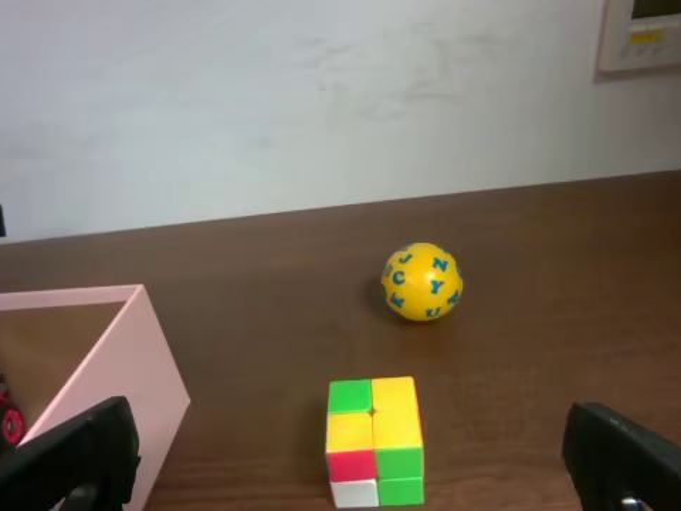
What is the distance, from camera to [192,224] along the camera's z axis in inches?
24.79

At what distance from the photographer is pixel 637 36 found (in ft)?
1.729

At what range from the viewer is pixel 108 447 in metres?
0.086

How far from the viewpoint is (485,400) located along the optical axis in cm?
31.0

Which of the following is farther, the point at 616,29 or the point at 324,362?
the point at 616,29

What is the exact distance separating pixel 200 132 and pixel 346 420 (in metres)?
0.448

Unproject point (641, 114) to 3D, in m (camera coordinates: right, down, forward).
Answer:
(0.390, -0.183, 0.576)

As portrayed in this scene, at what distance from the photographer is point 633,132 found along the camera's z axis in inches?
23.12

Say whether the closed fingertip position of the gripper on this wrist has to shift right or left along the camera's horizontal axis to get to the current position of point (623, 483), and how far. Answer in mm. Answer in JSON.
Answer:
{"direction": "right", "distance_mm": 45}

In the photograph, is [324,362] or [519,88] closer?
[324,362]

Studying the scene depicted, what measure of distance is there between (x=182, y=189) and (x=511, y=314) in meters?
0.443

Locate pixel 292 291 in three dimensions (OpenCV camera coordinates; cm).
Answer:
(-4.6, 3.6, 45.9)

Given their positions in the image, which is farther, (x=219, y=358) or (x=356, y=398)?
(x=219, y=358)

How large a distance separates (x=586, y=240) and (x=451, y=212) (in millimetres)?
161

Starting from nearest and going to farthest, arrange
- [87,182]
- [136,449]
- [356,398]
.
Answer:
[136,449], [356,398], [87,182]

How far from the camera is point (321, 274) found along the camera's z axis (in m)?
0.480

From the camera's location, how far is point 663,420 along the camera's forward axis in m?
0.278

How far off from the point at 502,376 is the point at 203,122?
45.3 cm

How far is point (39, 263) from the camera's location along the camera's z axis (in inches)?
22.78

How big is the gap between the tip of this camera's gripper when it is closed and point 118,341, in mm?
204

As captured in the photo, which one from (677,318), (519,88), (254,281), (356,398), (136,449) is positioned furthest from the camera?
(519,88)

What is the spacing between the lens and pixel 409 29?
0.524 meters

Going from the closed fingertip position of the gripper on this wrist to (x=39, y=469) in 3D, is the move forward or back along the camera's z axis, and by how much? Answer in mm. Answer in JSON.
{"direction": "back", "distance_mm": 27}

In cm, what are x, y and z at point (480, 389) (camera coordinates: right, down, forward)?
(9.8, 9.4, 31.9)

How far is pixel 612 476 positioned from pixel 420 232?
1.536 feet

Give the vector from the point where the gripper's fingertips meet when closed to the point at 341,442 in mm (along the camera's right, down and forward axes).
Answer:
(-3, 60, 139)

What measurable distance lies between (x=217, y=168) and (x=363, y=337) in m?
0.335
